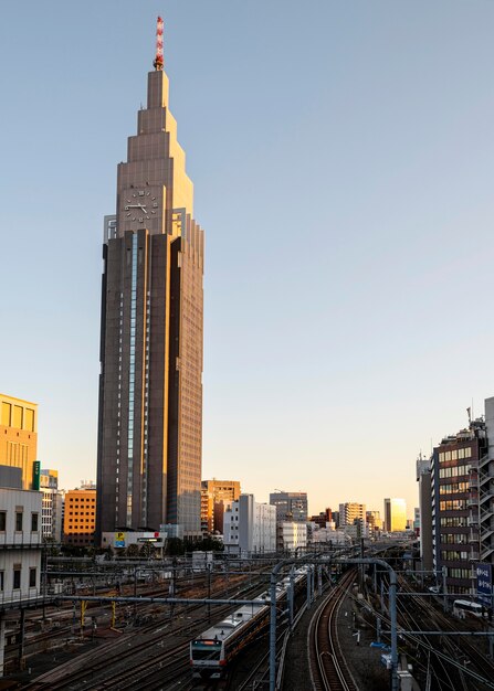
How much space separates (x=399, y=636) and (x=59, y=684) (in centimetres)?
3336

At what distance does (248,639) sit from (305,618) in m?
23.9

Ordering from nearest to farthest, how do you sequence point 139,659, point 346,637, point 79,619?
point 139,659
point 346,637
point 79,619

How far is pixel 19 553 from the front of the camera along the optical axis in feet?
153

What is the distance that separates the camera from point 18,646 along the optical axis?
60.0m

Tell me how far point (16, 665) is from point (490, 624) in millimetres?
40903

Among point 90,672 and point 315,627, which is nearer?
point 90,672

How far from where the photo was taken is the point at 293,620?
7356 centimetres

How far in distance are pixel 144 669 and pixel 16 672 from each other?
8.61 metres

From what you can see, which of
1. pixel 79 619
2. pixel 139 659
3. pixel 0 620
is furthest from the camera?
pixel 79 619

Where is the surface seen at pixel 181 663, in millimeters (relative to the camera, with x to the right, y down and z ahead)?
(-4628, 22629, 52156)

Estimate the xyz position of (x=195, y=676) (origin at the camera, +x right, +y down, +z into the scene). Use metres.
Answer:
(-3.30, 21.03, 46.69)

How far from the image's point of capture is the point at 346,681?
4641 cm

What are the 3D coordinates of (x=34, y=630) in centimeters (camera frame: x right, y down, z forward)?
(-1998, 2690, 6919)

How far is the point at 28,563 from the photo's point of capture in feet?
156

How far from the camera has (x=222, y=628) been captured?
5100cm

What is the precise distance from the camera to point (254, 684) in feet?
143

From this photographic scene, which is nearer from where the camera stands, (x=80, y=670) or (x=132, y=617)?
(x=80, y=670)

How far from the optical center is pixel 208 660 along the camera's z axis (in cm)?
4631

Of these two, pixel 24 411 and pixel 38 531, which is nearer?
pixel 38 531

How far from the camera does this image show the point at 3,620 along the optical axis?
45.7m

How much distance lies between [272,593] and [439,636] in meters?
39.6

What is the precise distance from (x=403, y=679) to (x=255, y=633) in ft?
59.9
